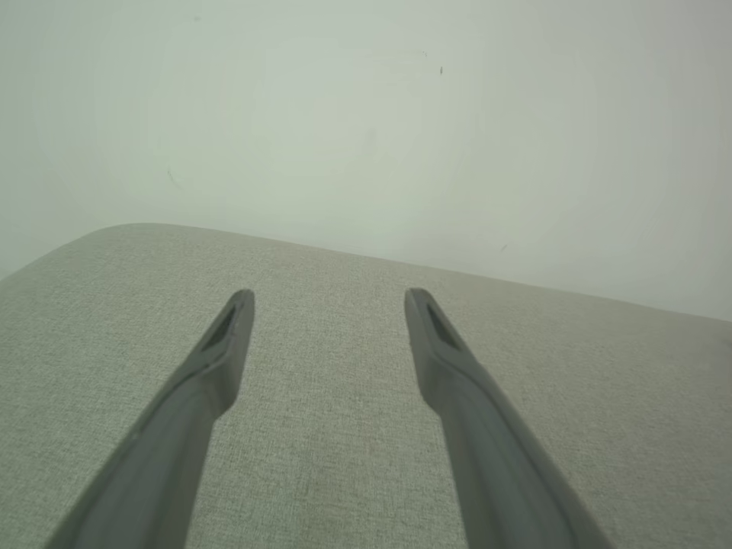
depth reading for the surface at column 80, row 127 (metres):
0.556
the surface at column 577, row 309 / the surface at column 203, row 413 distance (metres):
0.493
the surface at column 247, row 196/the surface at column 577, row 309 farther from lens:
surface at column 247, row 196
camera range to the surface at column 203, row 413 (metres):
0.073
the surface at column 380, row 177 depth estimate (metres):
0.618
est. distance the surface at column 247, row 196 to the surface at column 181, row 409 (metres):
0.600
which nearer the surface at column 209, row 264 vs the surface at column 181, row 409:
surface at column 181, row 409
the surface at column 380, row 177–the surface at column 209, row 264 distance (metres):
0.338
